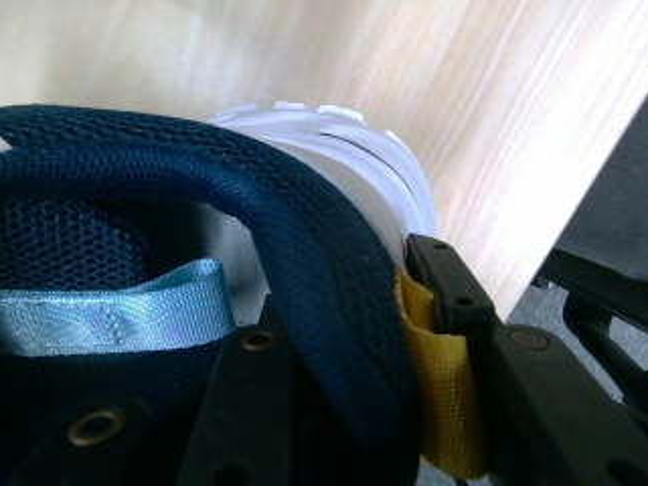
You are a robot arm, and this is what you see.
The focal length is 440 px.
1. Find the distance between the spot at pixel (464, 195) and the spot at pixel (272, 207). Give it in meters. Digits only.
0.193
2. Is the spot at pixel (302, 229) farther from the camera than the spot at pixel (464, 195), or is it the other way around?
spot at pixel (464, 195)
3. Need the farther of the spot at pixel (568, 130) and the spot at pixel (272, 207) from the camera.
spot at pixel (568, 130)
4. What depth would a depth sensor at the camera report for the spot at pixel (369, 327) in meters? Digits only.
0.071
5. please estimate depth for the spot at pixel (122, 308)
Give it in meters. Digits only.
0.088
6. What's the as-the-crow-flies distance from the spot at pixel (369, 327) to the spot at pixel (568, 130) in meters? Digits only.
0.219
